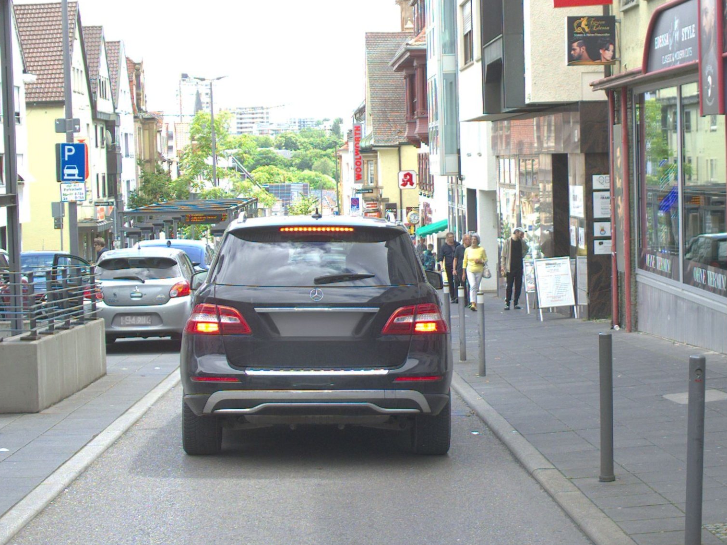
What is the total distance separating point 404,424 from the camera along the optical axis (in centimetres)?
1174

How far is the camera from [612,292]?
91.2 feet

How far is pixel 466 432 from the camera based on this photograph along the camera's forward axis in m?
13.6

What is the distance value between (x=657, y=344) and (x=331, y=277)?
433 inches

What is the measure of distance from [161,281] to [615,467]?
12.9 metres

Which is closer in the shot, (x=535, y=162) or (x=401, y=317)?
(x=401, y=317)

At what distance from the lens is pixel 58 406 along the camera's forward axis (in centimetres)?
1491

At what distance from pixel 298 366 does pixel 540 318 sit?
19681mm

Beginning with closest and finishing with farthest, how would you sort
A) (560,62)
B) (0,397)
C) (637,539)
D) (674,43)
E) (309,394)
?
(637,539) → (309,394) → (0,397) → (674,43) → (560,62)

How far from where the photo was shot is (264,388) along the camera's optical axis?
10.8 meters

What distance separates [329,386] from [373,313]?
0.57 meters

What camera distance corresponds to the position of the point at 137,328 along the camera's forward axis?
22.9 metres

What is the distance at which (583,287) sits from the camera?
2904 centimetres

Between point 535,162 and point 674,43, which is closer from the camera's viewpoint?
point 674,43

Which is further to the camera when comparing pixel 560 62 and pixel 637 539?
pixel 560 62

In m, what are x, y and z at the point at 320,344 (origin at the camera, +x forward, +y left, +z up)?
(10.90, 0.28, -0.47)

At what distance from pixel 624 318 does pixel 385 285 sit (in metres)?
17.1

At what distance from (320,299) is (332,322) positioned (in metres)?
0.17

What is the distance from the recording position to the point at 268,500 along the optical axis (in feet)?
32.8

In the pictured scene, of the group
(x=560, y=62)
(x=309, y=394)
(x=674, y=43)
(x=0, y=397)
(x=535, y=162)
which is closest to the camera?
(x=309, y=394)

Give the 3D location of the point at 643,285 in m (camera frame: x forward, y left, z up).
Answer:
(23.36, -3.97, -0.18)

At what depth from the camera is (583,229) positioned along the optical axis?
31.5 metres

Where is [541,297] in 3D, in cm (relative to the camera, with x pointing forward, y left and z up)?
(3192, -345, -49)
